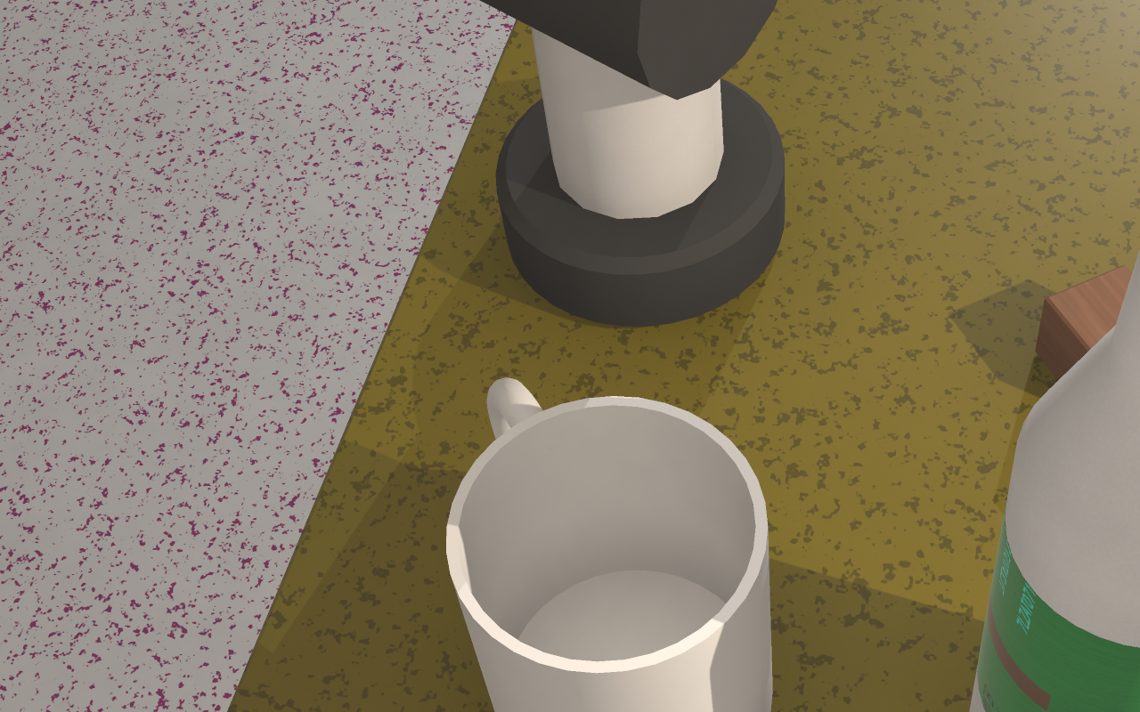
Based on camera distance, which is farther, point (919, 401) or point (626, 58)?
point (919, 401)

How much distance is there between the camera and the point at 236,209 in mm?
1755

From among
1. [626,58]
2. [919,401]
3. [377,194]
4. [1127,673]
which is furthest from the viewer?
[377,194]

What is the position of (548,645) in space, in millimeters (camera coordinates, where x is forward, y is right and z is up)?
(498, -6, -85)

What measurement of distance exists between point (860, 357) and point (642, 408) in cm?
13.7

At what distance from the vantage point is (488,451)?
0.438m

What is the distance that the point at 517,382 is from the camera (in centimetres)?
47.0

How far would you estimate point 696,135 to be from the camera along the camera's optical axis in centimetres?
53.7

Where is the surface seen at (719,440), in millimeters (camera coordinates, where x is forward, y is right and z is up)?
(432, 38, -22)

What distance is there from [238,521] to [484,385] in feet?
3.280

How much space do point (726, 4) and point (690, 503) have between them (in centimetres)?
14.4

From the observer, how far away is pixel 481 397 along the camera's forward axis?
1.841ft

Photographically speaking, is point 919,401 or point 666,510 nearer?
point 666,510

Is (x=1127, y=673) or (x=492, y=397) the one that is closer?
(x=1127, y=673)

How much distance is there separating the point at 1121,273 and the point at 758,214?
11.5 centimetres

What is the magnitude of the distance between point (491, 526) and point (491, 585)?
21mm

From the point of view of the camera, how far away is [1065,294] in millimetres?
525

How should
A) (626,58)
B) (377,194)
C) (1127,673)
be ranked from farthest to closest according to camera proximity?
(377,194), (626,58), (1127,673)

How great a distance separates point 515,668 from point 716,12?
0.197m

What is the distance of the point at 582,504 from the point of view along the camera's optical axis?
47.8 centimetres

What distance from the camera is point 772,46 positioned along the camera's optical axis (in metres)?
0.648

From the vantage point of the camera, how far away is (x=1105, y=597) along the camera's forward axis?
348mm

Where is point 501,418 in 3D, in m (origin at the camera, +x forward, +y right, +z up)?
(0.485, -0.020, -0.018)
